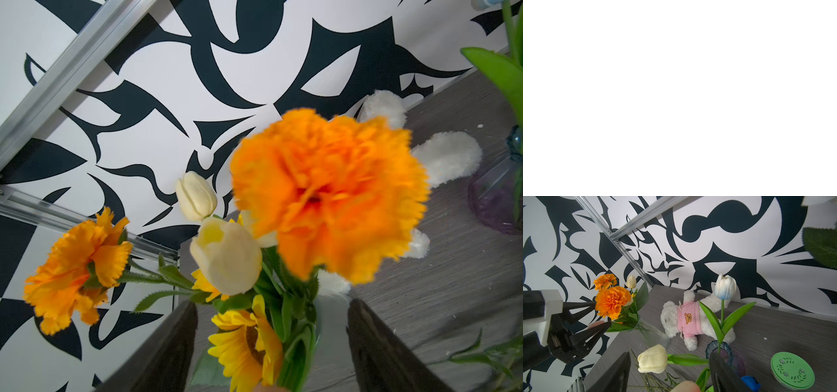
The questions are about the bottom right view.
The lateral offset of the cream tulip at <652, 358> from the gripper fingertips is 1.2 inches left.
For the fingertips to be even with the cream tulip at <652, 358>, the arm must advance 1.5 inches.
